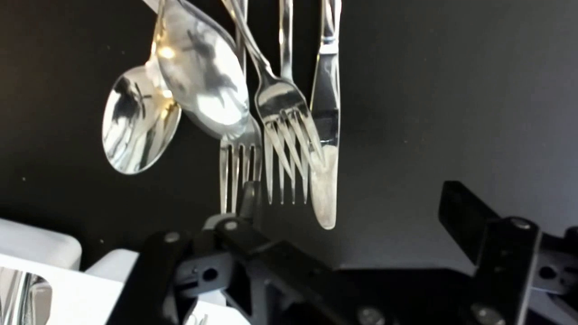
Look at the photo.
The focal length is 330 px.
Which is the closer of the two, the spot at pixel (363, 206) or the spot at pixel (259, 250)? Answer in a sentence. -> The spot at pixel (363, 206) and the spot at pixel (259, 250) differ in depth, and the closer of them is the spot at pixel (259, 250).
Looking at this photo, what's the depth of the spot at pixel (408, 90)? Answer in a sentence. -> Relative to the camera, the spot at pixel (408, 90) sits at a depth of 189 millimetres.
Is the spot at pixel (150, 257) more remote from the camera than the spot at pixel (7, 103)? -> No.
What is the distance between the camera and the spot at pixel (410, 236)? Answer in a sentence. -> The camera is separated from the spot at pixel (410, 236) by 226 millimetres.
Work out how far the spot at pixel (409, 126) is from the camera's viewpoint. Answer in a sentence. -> The camera is separated from the spot at pixel (409, 126) by 197 millimetres.
